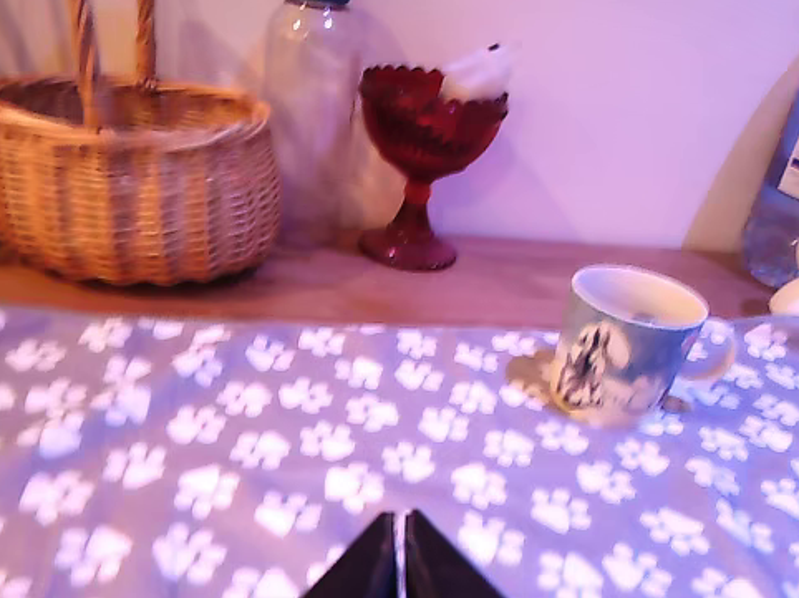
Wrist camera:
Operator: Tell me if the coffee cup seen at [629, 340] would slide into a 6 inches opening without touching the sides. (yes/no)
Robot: Yes
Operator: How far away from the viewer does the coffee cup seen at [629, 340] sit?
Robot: 17.4 inches
